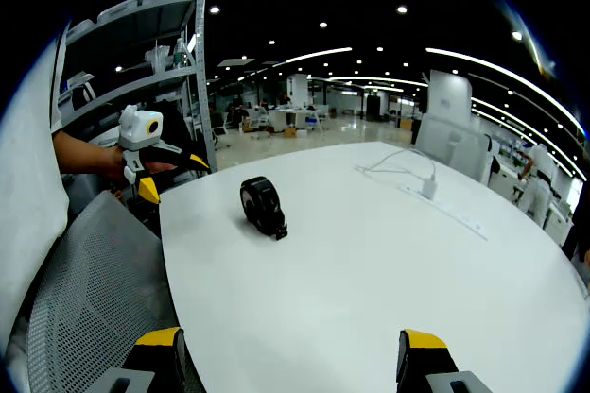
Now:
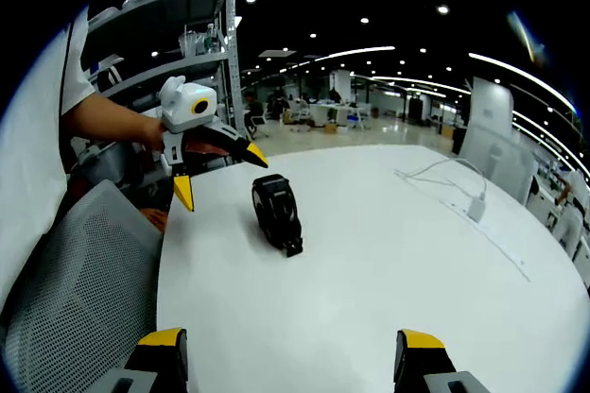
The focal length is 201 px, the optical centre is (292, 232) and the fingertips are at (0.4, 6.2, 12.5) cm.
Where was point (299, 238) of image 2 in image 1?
[284, 224]
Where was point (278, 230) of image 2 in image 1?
[267, 219]
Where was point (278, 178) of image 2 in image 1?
[262, 178]
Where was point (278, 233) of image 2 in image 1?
[266, 223]
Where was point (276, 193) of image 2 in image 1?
[264, 190]
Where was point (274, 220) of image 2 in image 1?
[263, 212]
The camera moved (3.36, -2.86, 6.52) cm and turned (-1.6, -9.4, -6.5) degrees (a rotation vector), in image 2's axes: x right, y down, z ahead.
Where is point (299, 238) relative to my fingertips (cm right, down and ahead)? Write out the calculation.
Match in image 1: (284, 224)
Lens distortion: small
Without the rotation = (284, 224) rotated by (1.6, 9.4, 6.5) degrees = (318, 219)
Parallax in x = 318 - 299 = 19 px
Pixels from centre = 318 - 292 = 26 px
Depth = (focal length × move right - pixels from centre × move ahead) / parallax = (201 × 3.36 - 26 × 6.52) / 19 = (675.36 - 169.52) / 19 = 505.84 / 19 = 26.6 cm
Right of the camera = (x - centre x) × depth / focal length = (299 - 292) × 26.6 / 201 = 0.9 cm
Down from the camera = (y - centre y) × depth / focal length = (238 - 232) × 26.6 / 201 = 0.8 cm
Offset = (right, down, depth) - fingertips = (0.9, 0.8, 26.6) - (0.4, 6.2, 12.5) = (0.5, -5.4, 14.1) cm
Between the fingers? no
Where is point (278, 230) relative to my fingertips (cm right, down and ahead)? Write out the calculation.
Match in image 1: (267, 219)
Lens distortion: small
Without the rotation = (267, 219) rotated by (1.6, 9.4, 6.5) degrees = (302, 213)
Parallax in x = 302 - 278 = 24 px
Pixels from centre = 302 - 292 = 10 px
Depth = (focal length × move right - pixels from centre × move ahead) / parallax = (201 × 3.36 - 10 × 6.52) / 24 = (675.36 - 65.2) / 24 = 610.16 / 24 = 25.4 cm
Right of the camera = (x - centre x) × depth / focal length = (278 - 292) × 25.4 / 201 = -1.8 cm
Down from the camera = (y - centre y) × depth / focal length = (230 - 232) × 25.4 / 201 = -0.3 cm
Offset = (right, down, depth) - fingertips = (-1.8, -0.3, 25.4) - (0.4, 6.2, 12.5) = (-2.2, -6.5, 12.9) cm
Between the fingers? no
